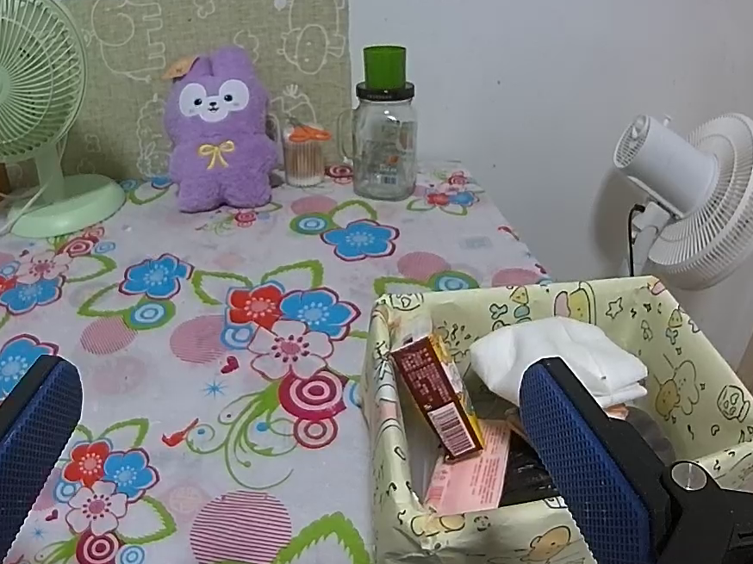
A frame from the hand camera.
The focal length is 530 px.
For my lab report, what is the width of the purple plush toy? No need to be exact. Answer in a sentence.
From the image, the width of the purple plush toy is estimated at 126 mm.
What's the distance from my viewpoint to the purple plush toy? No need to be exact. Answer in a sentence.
From where the picture was taken, the purple plush toy is about 658 mm away.
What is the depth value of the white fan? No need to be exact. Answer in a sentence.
In this image, the depth of the white fan is roughly 606 mm.
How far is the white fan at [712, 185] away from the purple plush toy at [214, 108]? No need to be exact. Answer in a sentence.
Between the white fan at [712, 185] and the purple plush toy at [214, 108], the distance is 722 mm.
